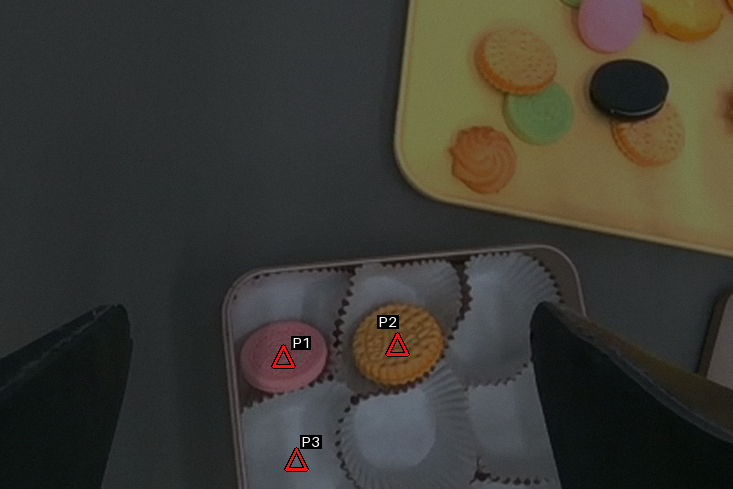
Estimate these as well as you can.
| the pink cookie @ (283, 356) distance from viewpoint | 13.9 inches. |
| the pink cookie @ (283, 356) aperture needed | 1.7 inches. |
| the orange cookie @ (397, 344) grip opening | 1.9 inches. |
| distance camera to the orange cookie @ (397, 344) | 14.5 inches. |
